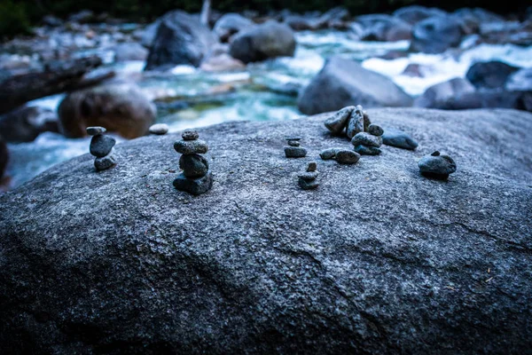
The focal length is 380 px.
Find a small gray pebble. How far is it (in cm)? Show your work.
Pixel: (398, 139)
Edge pixels: (383, 134), (417, 145)
Size in the image = sqrt((417 - 383)^2 + (145 - 134)^2) = 36 px
Physical size: about 11.3 cm
Depth = focal length * physical size / size in the image = 380 * 11.3 / 36 = 119.3 cm
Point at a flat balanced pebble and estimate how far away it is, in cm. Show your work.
Pixel: (437, 165)
Edge pixels: (418, 164), (456, 167)
Size in the image = sqrt((456 - 418)^2 + (167 - 164)^2) = 38 px
Physical size: about 9.9 cm
Depth = focal length * physical size / size in the image = 380 * 9.9 / 38 = 99.0 cm
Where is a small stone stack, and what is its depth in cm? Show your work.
Pixel: (192, 164)
Edge pixels: (189, 130), (196, 194)
Size in the image = sqrt((196 - 189)^2 + (194 - 130)^2) = 64 px
Physical size: about 15.5 cm
Depth = focal length * physical size / size in the image = 380 * 15.5 / 64 = 92.0 cm
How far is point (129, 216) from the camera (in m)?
0.871
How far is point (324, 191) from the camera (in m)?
0.934
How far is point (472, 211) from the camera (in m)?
0.887
